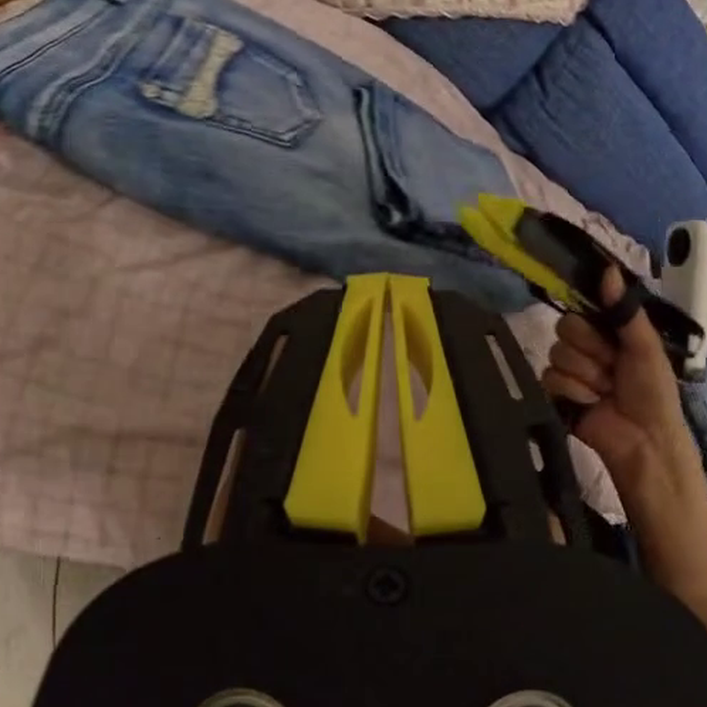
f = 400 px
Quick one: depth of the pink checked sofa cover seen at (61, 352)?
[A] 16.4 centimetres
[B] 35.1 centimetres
[A]
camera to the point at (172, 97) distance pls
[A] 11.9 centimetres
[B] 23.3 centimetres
[B]
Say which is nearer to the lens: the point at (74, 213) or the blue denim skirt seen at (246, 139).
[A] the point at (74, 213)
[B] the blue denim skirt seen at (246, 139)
[A]
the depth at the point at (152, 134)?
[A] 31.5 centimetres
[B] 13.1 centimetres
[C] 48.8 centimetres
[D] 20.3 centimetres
[D]
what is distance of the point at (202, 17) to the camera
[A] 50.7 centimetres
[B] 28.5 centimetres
[B]
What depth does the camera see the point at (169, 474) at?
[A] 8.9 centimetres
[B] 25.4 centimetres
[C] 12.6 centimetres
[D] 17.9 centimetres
[D]
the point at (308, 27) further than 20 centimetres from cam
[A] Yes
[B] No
[A]
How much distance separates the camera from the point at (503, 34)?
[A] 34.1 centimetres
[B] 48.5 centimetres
[B]
